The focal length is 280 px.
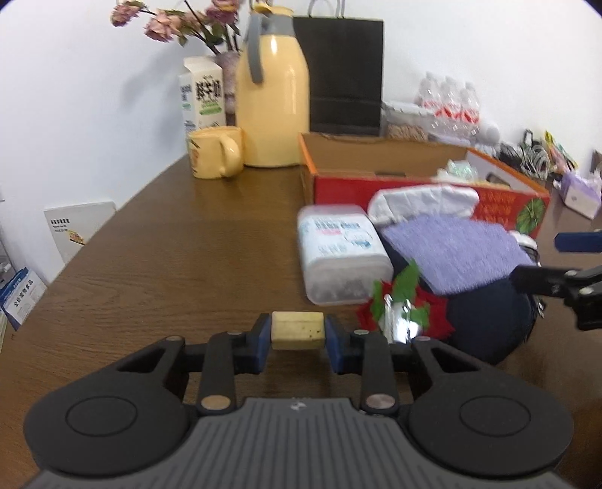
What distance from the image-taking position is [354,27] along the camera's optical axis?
45.4cm

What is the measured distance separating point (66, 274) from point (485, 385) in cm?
35.7

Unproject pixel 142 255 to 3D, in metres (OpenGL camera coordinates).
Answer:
(-0.165, -0.005, -0.264)

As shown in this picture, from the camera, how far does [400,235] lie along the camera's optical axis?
0.212 meters

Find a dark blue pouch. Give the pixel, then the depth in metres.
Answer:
[485, 320], 0.147 metres

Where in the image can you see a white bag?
(421, 201)

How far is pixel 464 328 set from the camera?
5.95 inches

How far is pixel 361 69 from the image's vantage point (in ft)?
1.666

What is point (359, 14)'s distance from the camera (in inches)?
20.19

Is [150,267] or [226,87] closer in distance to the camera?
[150,267]

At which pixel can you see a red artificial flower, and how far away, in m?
[399,312], 0.155 m

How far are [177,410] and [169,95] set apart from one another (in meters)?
0.809

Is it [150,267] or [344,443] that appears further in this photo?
[150,267]

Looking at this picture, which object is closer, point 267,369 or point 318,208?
point 267,369

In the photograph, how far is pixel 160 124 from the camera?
67.1 cm

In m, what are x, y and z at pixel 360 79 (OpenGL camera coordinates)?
(0.134, 0.376, -0.521)

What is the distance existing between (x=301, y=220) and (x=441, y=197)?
0.126 m

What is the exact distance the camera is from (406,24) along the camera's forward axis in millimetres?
515

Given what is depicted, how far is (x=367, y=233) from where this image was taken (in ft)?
0.702

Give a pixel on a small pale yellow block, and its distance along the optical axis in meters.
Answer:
(298, 330), 0.135 meters

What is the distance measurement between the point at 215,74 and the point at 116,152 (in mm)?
465

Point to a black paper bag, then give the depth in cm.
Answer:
(344,72), 51.7 cm

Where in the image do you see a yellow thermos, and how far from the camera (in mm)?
(273,98), 427 mm
